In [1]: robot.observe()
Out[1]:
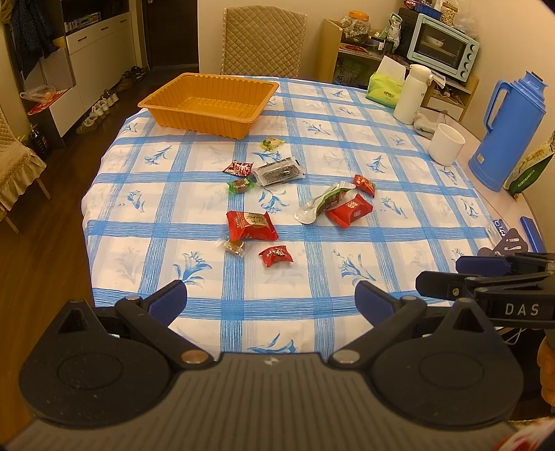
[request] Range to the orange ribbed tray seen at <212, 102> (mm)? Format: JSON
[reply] {"value_mm": 612}
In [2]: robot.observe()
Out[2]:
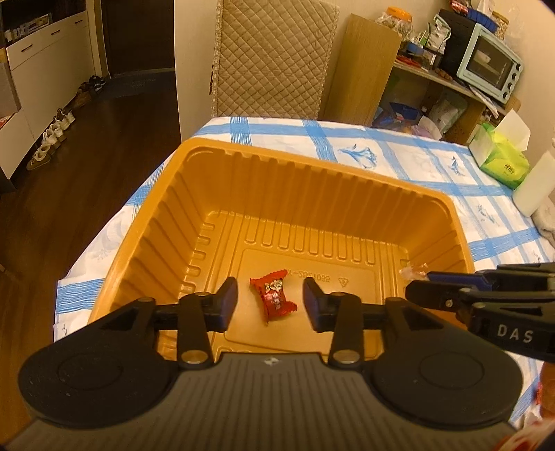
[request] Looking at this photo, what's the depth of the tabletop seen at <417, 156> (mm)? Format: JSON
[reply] {"value_mm": 378}
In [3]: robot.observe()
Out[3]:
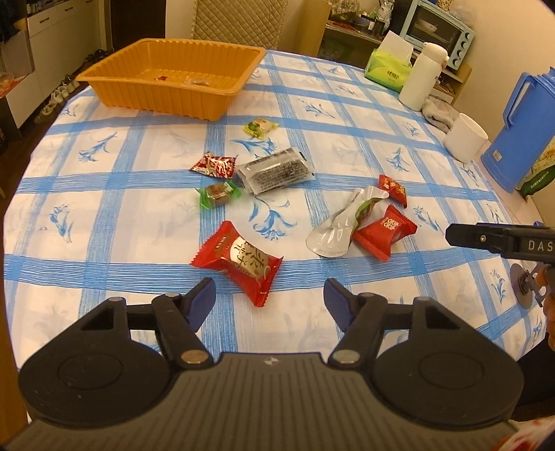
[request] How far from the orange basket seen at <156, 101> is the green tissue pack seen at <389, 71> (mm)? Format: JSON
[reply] {"value_mm": 573}
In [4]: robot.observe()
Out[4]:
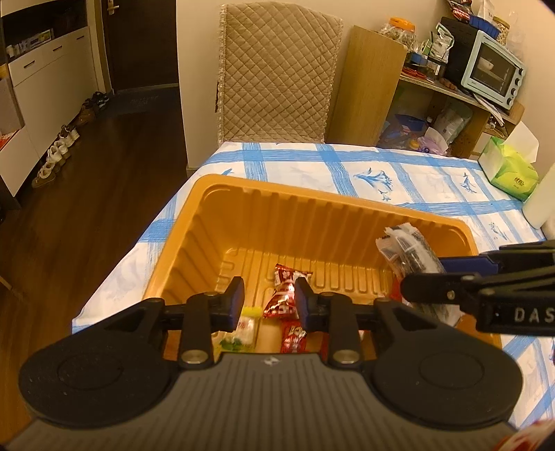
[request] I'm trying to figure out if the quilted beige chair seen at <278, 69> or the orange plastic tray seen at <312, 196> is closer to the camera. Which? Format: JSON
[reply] {"value": "orange plastic tray"}
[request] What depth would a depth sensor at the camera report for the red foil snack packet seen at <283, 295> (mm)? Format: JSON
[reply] {"value_mm": 206}
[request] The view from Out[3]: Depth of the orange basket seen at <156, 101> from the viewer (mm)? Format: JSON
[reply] {"value_mm": 316}
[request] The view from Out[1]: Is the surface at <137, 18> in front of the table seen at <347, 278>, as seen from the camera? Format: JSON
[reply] {"value": false}
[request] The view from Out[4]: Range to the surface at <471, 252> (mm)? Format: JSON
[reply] {"value_mm": 189}
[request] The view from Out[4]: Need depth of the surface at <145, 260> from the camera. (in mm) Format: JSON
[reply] {"value_mm": 227}
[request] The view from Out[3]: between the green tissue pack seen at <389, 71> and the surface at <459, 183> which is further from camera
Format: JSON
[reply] {"value": "green tissue pack seen at <389, 71>"}
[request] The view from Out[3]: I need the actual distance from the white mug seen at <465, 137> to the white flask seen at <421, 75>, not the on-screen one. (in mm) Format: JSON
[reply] {"value_mm": 191}
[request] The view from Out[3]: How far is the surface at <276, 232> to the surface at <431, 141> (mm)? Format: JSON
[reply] {"value_mm": 426}
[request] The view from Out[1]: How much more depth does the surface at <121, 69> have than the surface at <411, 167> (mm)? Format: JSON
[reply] {"value_mm": 1690}
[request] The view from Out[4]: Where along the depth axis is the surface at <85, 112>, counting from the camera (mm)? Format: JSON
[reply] {"value_mm": 1759}
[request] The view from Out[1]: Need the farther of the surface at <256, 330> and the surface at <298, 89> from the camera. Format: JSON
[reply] {"value": "surface at <298, 89>"}
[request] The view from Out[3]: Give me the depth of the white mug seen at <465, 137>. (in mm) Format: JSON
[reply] {"value_mm": 396}
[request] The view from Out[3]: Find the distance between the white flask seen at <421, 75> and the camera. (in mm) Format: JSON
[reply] {"value_mm": 464}
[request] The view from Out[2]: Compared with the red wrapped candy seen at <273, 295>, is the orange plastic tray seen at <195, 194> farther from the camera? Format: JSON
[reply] {"value": true}
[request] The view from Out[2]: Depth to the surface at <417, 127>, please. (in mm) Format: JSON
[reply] {"value_mm": 972}
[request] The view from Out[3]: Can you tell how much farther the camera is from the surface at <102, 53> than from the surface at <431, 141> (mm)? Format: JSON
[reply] {"value_mm": 1523}
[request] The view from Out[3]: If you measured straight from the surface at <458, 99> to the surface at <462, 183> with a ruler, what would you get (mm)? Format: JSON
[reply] {"value_mm": 1178}
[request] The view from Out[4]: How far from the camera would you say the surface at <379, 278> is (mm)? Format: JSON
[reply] {"value_mm": 238}
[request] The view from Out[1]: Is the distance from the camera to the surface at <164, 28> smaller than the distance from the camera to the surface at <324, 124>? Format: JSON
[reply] {"value": false}
